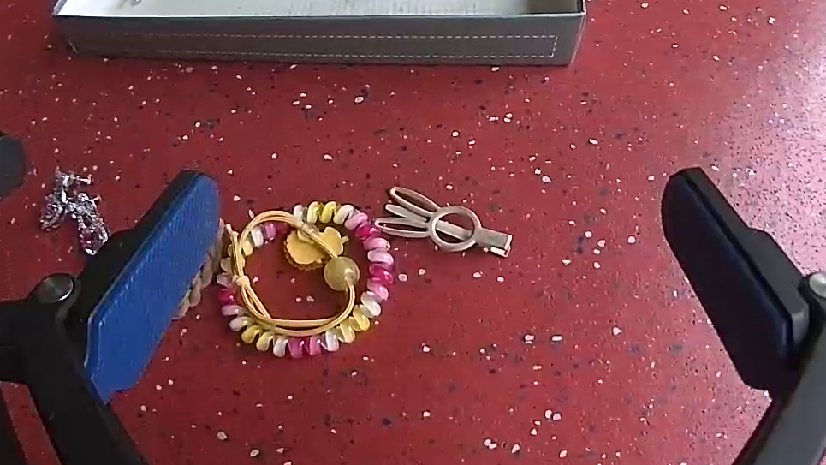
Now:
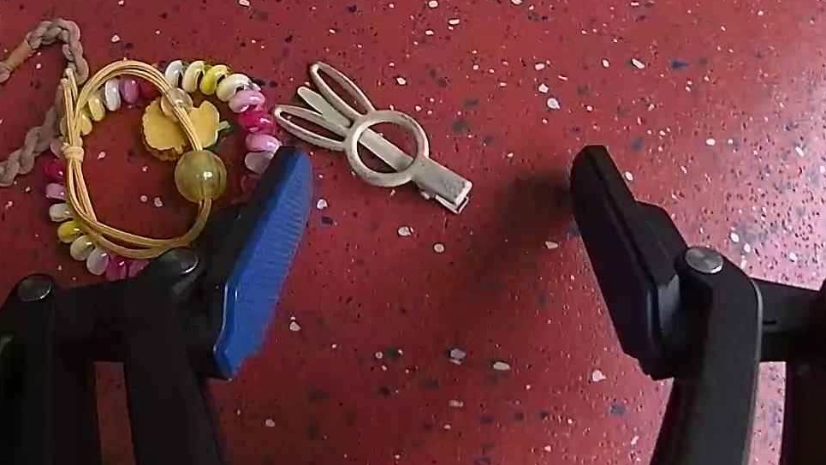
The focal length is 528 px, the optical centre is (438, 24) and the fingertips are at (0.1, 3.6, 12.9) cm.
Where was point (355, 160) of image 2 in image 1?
[437, 240]
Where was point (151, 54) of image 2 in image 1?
[271, 204]
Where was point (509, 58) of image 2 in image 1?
[512, 158]
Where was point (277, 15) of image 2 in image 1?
[354, 162]
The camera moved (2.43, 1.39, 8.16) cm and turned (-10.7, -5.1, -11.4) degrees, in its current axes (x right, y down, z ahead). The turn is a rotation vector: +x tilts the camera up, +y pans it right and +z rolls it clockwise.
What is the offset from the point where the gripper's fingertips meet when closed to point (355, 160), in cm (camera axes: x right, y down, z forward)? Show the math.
In image 1: (437, 240)
Lens distortion: small
Corrected for the turn = (437, 240) rotated by (10.7, 5.1, 11.4) degrees = (452, 133)
Disparity in x = 452 - 355 = 97 px
Pixels from centre = 452 - 438 = 14 px
Depth = (focal length * move right - pixels from centre * move ahead) / disparity = (528 * 2.43 - 14 * 8.16) / 97 = (1283.04 - 114.24) / 97 = 1168.8 / 97 = 12.0 cm
Right of the camera = (x - centre x) * depth / focal length = (355 - 438) * 12.0 / 528 = -1.9 cm
Down from the camera = (y - centre y) * depth / focal length = (160 - 24) * 12.0 / 528 = 3.1 cm
Offset = (right, down, depth) - fingertips = (-1.9, 3.1, 12.0) - (0.1, 3.6, 12.9) = (-2.0, -0.5, -0.9) cm
Between the fingers? maybe
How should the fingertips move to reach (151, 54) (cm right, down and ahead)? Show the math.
In image 1: (271, 204)
Lens distortion: significant, but it mostly cancels in the depth
Corrected for the turn = (271, 204) rotated by (10.7, 5.1, 11.4) degrees = (306, 68)
Disparity in x = 306 - 151 = 155 px
Pixels from centre = 306 - 438 = -132 px
Depth = (focal length * move right - pixels from centre * move ahead) / disparity = (528 * 2.43 - (-132) * 8.16) / 155 = (1283.04 - (-1077.12)) / 155 = 2360.16 / 155 = 15.2 cm
Right of the camera ≈ -9.2 cm
Down from the camera ≈ 1.0 cm
Offset = (right, down, depth) - fingertips = (-9.2, 1.0, 15.2) - (0.1, 3.6, 12.9) = (-9.3, -2.6, 2.3) cm
Between the fingers? no
